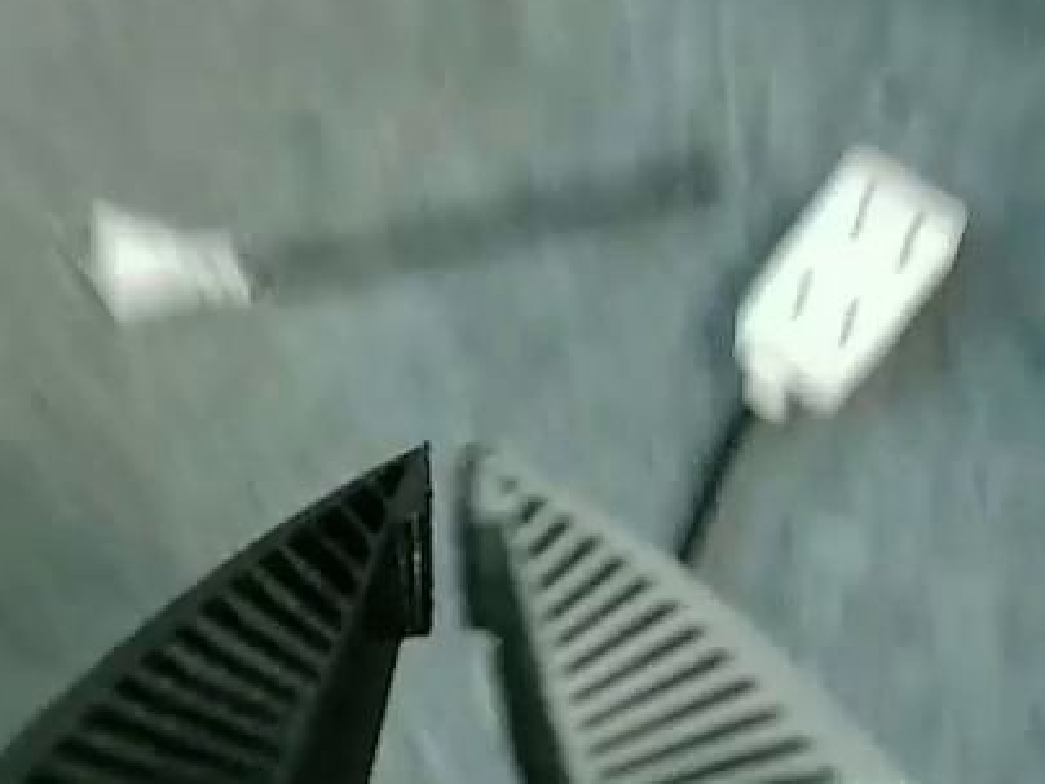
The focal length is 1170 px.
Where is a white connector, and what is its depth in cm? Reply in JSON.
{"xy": [867, 252], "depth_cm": 25.4}
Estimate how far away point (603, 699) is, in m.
0.090
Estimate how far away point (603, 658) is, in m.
0.095
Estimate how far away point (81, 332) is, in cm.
34.0
